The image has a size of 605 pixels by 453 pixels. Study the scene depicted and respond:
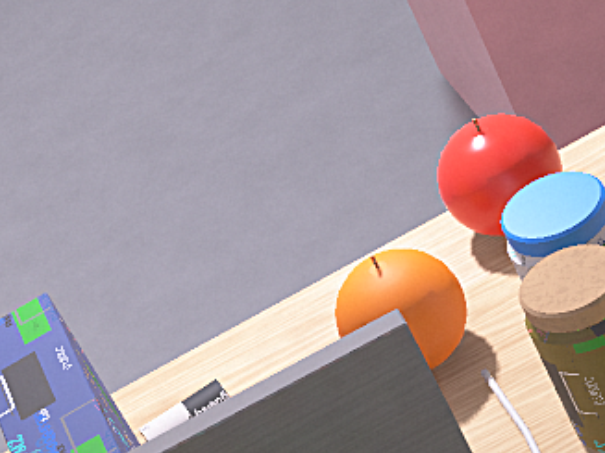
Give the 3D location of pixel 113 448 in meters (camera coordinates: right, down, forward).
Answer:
(-0.099, 0.117, 1.131)

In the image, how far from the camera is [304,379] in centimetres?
93.2

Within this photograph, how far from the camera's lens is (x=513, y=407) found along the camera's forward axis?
4.364 feet

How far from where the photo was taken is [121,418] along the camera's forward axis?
1299 mm

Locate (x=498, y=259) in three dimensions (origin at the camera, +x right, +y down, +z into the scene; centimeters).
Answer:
(13.1, 2.2, 146.3)

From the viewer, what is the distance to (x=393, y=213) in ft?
9.159

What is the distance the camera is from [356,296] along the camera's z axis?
53.75 inches

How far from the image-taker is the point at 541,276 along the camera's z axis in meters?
1.238

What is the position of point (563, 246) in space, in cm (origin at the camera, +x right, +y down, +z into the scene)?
(15.0, 1.2, 126.5)

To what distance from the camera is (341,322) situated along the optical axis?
1.376 metres

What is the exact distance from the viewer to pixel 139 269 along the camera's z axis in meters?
2.935

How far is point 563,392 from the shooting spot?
1249 millimetres
